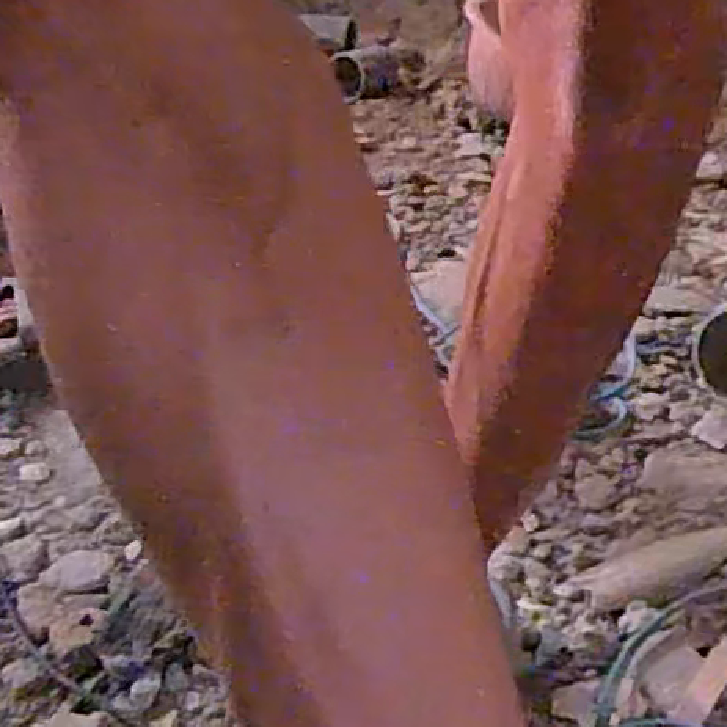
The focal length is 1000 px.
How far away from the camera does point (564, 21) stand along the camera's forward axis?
36.1 cm

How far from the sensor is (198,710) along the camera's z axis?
2.188 feet

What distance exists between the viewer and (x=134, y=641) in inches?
27.40

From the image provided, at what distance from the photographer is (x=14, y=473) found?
882 mm

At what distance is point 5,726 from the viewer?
0.652 meters

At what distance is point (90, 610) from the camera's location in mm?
730

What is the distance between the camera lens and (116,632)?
2.317 ft

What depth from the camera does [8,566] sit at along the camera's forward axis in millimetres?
782

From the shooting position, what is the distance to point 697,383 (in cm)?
101.2
